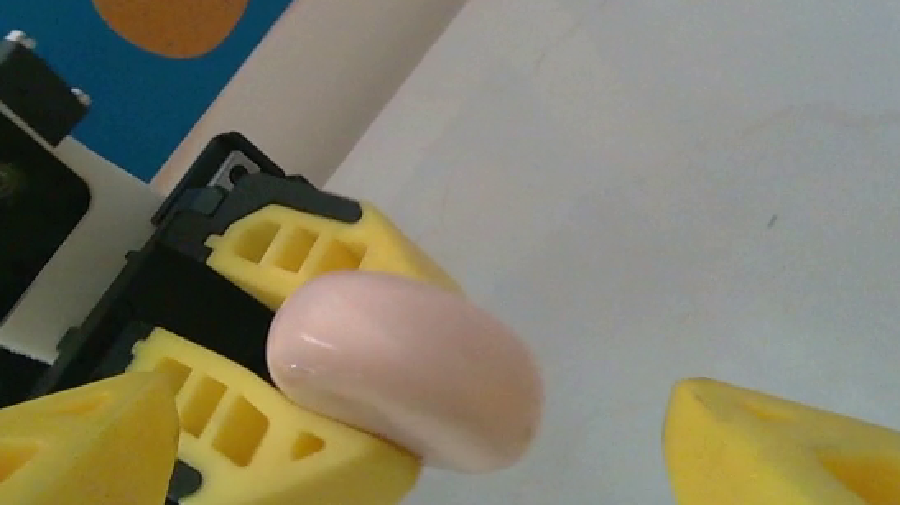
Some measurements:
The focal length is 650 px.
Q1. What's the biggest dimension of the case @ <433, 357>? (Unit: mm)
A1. 47

